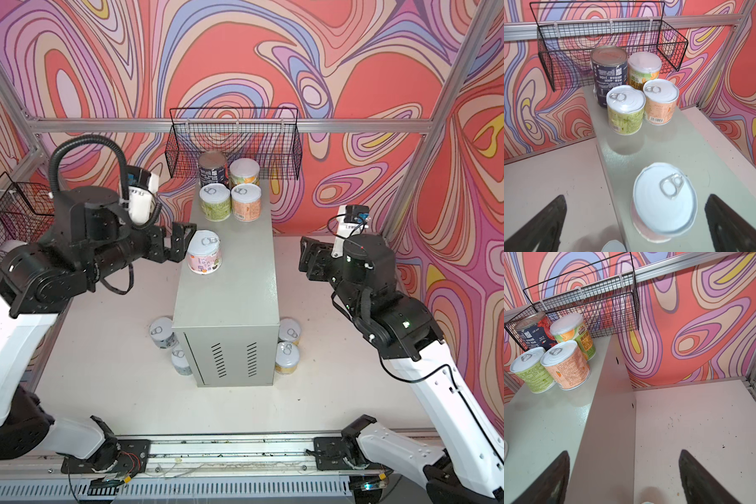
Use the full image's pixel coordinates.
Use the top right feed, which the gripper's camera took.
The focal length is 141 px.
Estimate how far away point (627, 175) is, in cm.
24.1
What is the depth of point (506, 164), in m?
0.608
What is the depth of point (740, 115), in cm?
72.9
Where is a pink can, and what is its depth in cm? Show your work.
Location: (664, 202)
Endpoints: (632, 199), (697, 207)
Span in the image = √((697 - 632)² + (207 - 199)²) = 65 px
Physical span ≈ 7.5 cm
Depth = focal length · physical span / span in the image = 141 · 7.5 / 65 = 16.3 cm
